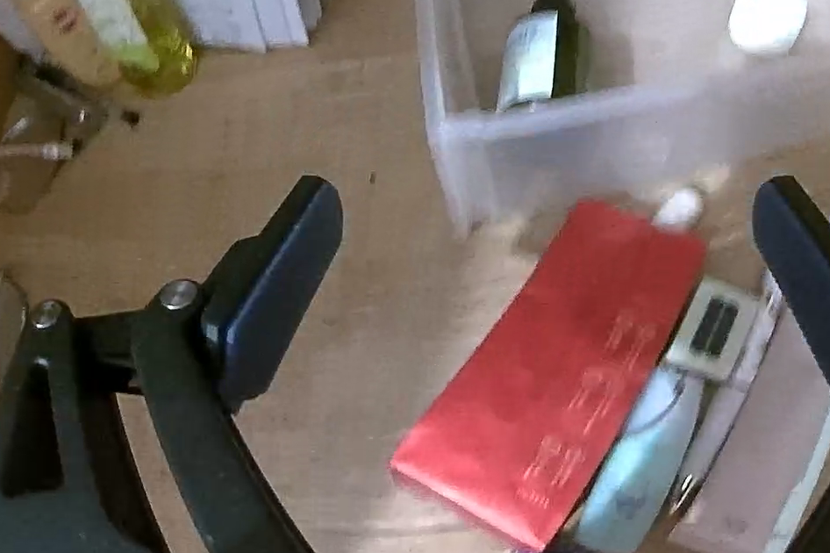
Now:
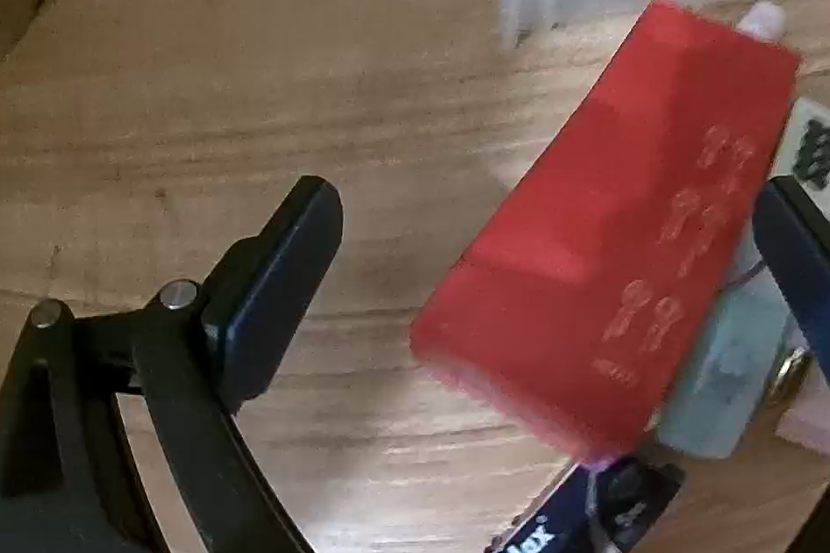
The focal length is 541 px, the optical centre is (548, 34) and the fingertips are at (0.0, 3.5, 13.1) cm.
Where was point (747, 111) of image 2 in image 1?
[653, 298]
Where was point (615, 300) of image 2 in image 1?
[534, 449]
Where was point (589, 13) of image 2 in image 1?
[530, 206]
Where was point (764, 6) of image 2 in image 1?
[682, 195]
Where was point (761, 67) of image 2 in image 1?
[668, 258]
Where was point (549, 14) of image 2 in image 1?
[495, 210]
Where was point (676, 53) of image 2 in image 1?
[594, 251]
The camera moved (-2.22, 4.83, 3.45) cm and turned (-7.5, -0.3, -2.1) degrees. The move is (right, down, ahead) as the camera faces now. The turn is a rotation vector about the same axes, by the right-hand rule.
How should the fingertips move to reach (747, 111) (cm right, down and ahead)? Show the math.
In image 1: (653, 298)
Lens distortion: too large to triangulate
Depth ≈ 14.5 cm
Right of the camera ≈ 5.7 cm
Down from the camera ≈ 2.2 cm
Offset = (right, down, depth) - fingertips = (5.7, 2.2, 14.5) - (0.0, 3.5, 13.1) = (5.7, -1.3, 1.4) cm
Between the fingers? no
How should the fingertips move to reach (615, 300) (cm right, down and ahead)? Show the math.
In image 1: (534, 449)
Lens distortion: too large to triangulate
Depth ≈ 10.7 cm
Right of the camera ≈ 1.4 cm
Down from the camera ≈ 5.8 cm
Offset = (right, down, depth) - fingertips = (1.4, 5.8, 10.7) - (0.0, 3.5, 13.1) = (1.4, 2.3, -2.4) cm
Between the fingers? maybe
